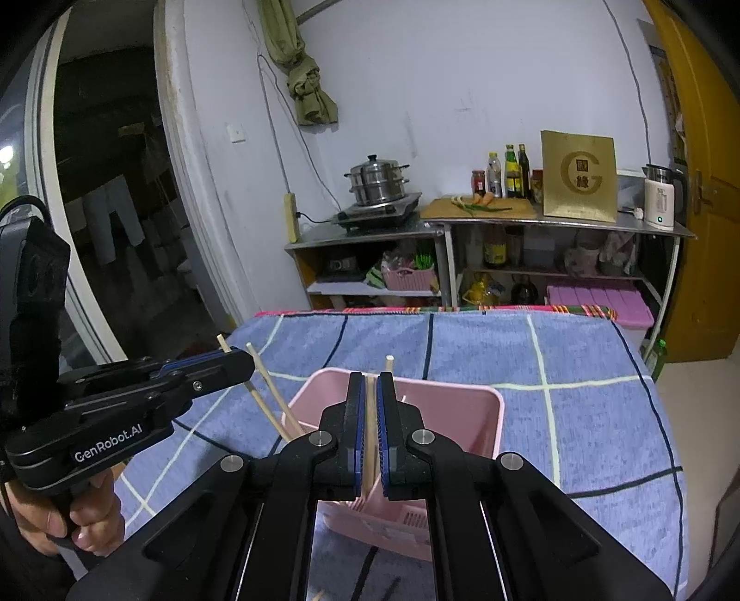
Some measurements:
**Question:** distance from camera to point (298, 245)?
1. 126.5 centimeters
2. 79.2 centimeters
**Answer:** 1. 126.5 centimeters

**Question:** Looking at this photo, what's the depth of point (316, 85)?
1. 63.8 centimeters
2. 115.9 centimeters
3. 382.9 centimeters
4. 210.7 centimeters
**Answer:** 2. 115.9 centimeters

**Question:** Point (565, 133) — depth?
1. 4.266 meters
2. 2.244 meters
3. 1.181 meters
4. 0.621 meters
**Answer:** 4. 0.621 meters

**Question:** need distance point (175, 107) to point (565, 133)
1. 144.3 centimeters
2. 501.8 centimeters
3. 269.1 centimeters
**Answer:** 1. 144.3 centimeters

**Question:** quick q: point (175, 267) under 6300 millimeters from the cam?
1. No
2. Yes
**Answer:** 2. Yes

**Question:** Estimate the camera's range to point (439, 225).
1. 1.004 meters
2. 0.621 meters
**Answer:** 1. 1.004 meters

